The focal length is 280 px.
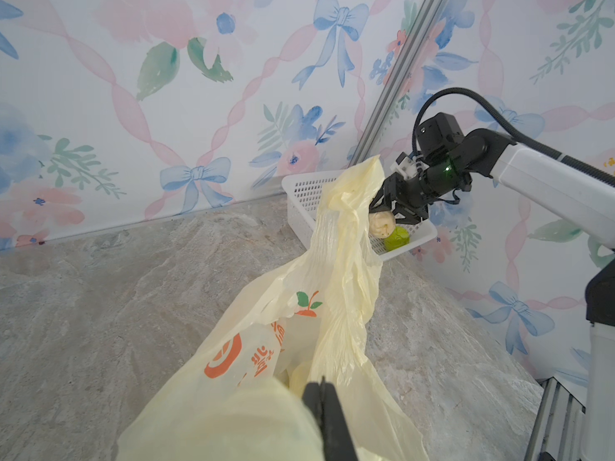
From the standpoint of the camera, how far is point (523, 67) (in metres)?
0.561

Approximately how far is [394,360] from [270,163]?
49.5 cm

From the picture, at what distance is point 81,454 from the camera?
312 millimetres

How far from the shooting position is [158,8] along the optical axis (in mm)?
388

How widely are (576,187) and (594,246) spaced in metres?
0.302

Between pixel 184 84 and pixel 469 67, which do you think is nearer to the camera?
pixel 184 84

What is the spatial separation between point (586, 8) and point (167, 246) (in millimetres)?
856

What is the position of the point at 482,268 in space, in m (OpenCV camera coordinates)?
(0.451, 0.091, 0.695)

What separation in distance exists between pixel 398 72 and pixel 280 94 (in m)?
0.353

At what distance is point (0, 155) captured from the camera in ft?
1.254

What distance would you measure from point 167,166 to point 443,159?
504 millimetres

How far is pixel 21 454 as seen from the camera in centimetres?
30.0

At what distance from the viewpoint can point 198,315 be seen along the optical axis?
18.09 inches

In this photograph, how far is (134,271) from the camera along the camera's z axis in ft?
1.566

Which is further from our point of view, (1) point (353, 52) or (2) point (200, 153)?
(1) point (353, 52)

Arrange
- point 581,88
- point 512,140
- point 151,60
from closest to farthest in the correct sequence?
1. point 512,140
2. point 151,60
3. point 581,88

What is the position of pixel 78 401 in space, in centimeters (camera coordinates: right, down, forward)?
(-27.2, 19.1, 34.2)

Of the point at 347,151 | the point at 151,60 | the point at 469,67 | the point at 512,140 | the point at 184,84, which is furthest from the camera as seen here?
the point at 347,151

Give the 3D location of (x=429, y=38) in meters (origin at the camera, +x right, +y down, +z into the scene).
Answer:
(0.302, -0.443, 0.681)

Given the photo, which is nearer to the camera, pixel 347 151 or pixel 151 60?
pixel 151 60

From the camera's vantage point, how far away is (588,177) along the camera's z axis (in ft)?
1.129

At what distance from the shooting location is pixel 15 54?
0.336m

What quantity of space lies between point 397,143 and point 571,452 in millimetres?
742
